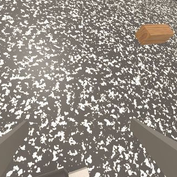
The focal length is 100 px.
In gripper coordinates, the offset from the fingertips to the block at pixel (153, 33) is 13.6 cm right, 10.9 cm up and 11.8 cm forward.
